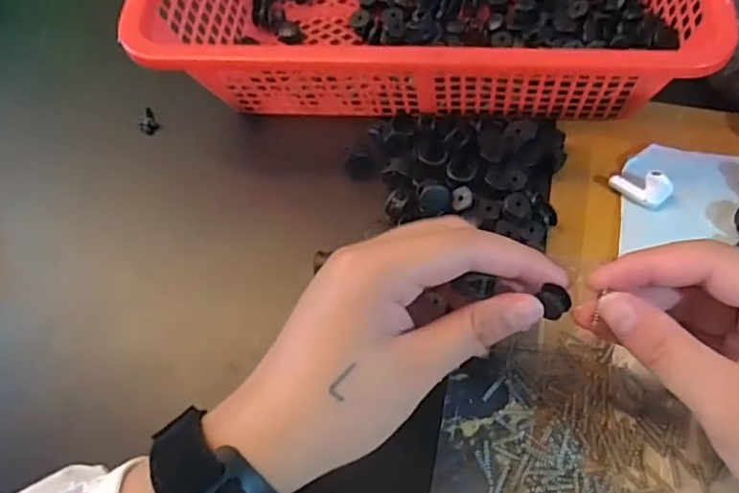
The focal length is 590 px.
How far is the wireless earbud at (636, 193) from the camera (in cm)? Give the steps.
Edge pixels: (608, 186), (673, 186)
Physical size ~ 3.5 cm
Size in pixels = 673 - 608 = 65 px
Depth = focal length * physical size / size in pixels = 590 * 3.5 / 65 = 31.8 cm
